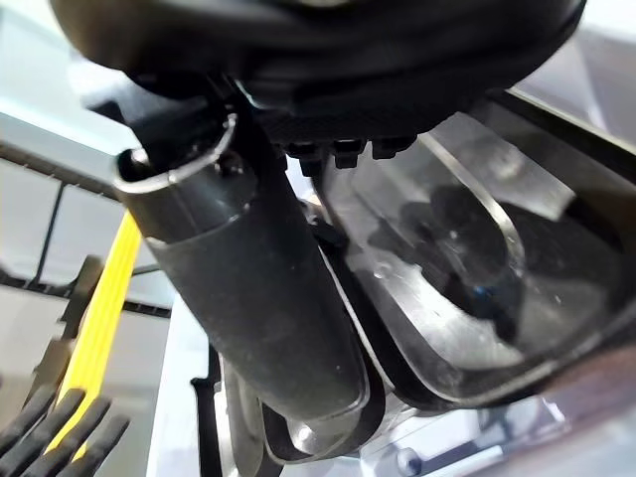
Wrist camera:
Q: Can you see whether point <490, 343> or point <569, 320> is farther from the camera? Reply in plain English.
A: Between point <490, 343> and point <569, 320>, the object deeper in the scene is point <490, 343>.
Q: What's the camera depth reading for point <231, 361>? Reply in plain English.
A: The distance between the lens and point <231, 361> is 0.08 m.
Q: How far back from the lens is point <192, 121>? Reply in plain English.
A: From where the picture was taken, point <192, 121> is about 0.05 m away.
